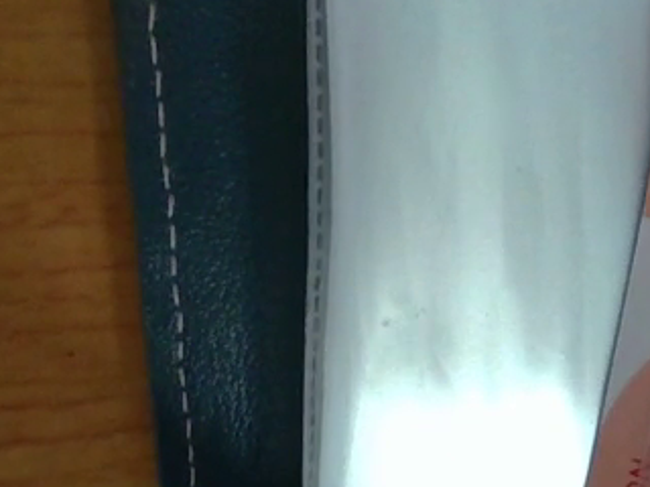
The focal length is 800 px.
How far back from the lens is the spot at pixel (419, 90)?
[1] 4.7 cm [2] 8.7 cm
Answer:
2
How far back from the lens is the spot at pixel (644, 35)?
[1] 9.7 cm [2] 5.1 cm
Answer:
1
How far back from the lens is the spot at pixel (198, 285)?
[1] 12.5 cm [2] 18.7 cm [3] 8.4 cm
Answer:
3
How far back from the lens is the spot at pixel (456, 256)?
[1] 9.1 cm [2] 14.3 cm
Answer:
1
How far back from the lens is the spot at pixel (336, 307)?
[1] 3.7 cm [2] 8.7 cm [3] 5.7 cm
Answer:
2
How far back from the lens is the spot at pixel (431, 281)?
[1] 5.1 cm [2] 28.6 cm [3] 16.0 cm [4] 9.0 cm
Answer:
4
Tell me how far into the scene the spot at pixel (94, 55) sits, measured from the camera.
[1] 1.9 cm [2] 0.9 cm [3] 3.9 cm [4] 8.1 cm
Answer:
4
